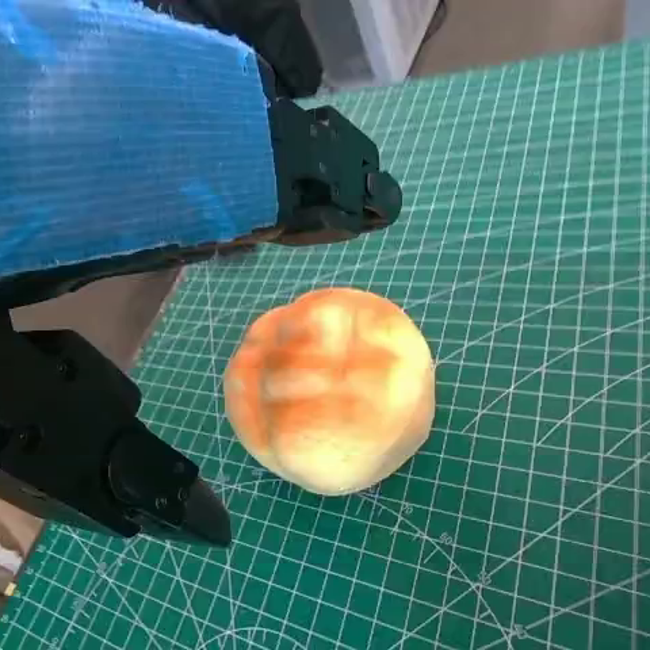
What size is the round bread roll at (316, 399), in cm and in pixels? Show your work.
Real size ≈ 7.4 cm
Edge pixels: (238, 439), (427, 345)
Size in pixels = sqrt((427 - 238)^2 + (439 - 345)^2) = 211 px
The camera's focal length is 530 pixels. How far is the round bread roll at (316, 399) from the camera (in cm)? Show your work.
Depth = focal length * real size / size in pixels = 530 * 7.4 / 211 = 18.6 cm
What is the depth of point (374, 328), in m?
0.178
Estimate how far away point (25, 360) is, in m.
0.078
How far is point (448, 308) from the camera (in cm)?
22.3
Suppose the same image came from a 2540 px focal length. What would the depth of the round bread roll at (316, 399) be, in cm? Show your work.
Depth = focal length * real size / size in pixels = 2540 * 7.4 / 211 = 89.1 cm
